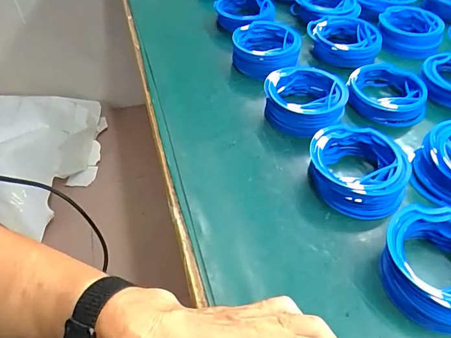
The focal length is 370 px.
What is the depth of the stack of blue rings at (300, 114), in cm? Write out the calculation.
Edges: (265, 101), (347, 101)
True size: about 10.5 cm
Size in pixels = 347 - 265 = 82 px
Distance from the camera = focal length * true size / size in pixels = 370 * 10.5 / 82 = 47.4 cm
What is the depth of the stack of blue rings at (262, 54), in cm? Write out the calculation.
Edges: (232, 49), (300, 49)
True size: about 10.1 cm
Size in pixels = 300 - 232 = 68 px
Distance from the camera = focal length * true size / size in pixels = 370 * 10.1 / 68 = 55.0 cm
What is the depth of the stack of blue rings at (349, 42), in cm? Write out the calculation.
Edges: (308, 35), (381, 35)
True size: about 11.2 cm
Size in pixels = 381 - 308 = 73 px
Distance from the camera = focal length * true size / size in pixels = 370 * 11.2 / 73 = 56.8 cm
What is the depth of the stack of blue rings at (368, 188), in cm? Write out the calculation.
Edges: (307, 172), (411, 172)
True size: about 11.2 cm
Size in pixels = 411 - 307 = 104 px
Distance from the camera = focal length * true size / size in pixels = 370 * 11.2 / 104 = 39.8 cm
